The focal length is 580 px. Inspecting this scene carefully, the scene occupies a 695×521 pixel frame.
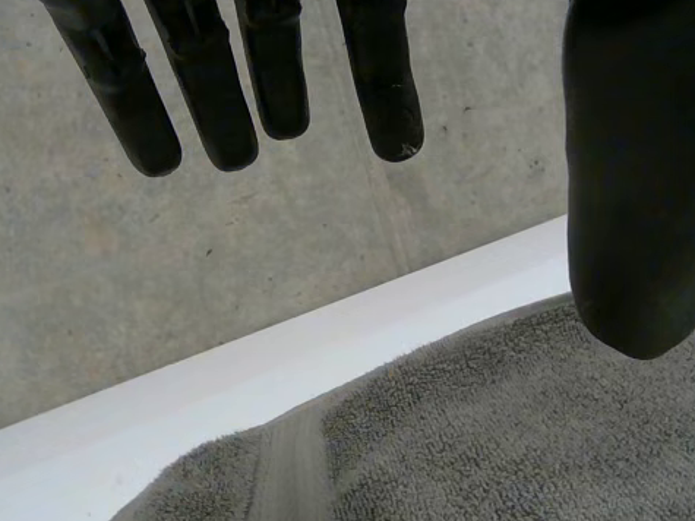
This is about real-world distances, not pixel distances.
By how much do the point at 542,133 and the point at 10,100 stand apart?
1.963 ft

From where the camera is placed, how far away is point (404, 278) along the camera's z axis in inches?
26.38

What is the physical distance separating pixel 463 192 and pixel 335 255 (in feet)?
0.585

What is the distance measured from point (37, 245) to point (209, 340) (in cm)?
19.5

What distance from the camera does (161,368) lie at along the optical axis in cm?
61.5

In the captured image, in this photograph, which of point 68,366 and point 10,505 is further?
point 68,366

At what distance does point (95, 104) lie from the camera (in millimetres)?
578

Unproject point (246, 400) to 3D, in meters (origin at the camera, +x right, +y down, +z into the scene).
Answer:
(-0.078, 0.108, 0.450)

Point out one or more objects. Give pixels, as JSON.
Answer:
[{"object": "towel", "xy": [556, 483]}]

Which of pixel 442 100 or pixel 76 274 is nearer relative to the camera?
pixel 76 274

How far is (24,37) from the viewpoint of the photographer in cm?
55.5

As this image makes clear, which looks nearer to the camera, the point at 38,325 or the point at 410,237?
the point at 38,325

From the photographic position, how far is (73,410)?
1.839 ft

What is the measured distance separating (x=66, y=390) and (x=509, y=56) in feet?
2.075

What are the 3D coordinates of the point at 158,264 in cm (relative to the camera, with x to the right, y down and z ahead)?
(-19.7, 0.4, 60.7)

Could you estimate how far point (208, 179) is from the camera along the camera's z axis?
61.5 centimetres

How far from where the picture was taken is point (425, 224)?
0.691 m

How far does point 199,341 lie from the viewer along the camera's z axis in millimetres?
625
